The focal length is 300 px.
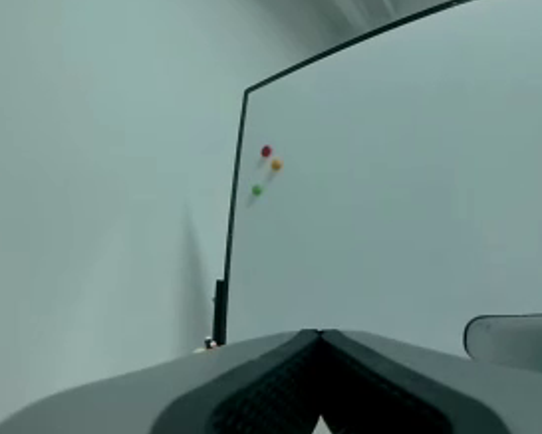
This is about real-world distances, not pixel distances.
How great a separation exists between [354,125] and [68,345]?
3.191ft

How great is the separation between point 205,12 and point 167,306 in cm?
134.0

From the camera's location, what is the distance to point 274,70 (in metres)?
1.67

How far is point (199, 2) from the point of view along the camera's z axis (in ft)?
4.14

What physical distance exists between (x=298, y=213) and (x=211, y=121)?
83.1cm

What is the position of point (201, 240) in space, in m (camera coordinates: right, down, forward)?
(-0.275, 0.095, 1.189)

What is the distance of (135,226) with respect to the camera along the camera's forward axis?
1.00 m

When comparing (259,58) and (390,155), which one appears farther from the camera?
(259,58)

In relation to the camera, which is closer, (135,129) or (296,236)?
(296,236)

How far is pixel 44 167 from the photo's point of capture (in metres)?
0.78

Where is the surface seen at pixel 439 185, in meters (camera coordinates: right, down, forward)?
(0.280, -0.050, 0.448)

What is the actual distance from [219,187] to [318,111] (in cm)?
72.1

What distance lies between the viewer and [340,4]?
6.744ft

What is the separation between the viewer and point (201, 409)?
0.06 m

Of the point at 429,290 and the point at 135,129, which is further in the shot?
the point at 135,129

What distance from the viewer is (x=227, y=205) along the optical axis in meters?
1.31

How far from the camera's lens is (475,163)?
41.0 cm

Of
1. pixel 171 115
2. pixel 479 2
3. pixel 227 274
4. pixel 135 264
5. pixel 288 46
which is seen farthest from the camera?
pixel 288 46

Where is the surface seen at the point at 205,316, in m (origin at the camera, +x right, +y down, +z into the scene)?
(-0.258, 0.387, 1.156)

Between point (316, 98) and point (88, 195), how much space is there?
2.435 ft

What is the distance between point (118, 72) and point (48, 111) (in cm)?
29.6

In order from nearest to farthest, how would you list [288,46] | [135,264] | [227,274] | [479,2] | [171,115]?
[479,2] → [227,274] → [135,264] → [171,115] → [288,46]

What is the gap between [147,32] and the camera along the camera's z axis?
1054 millimetres
